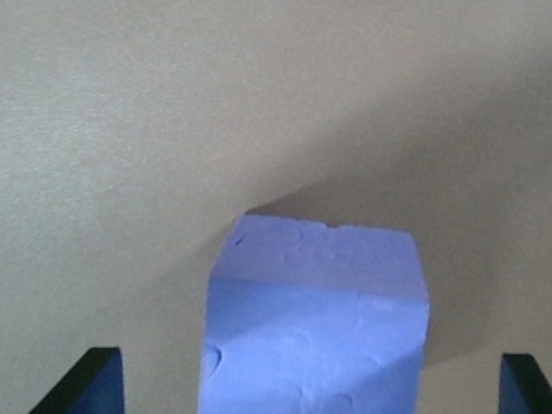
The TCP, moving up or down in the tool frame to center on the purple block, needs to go 1 centimeter up.
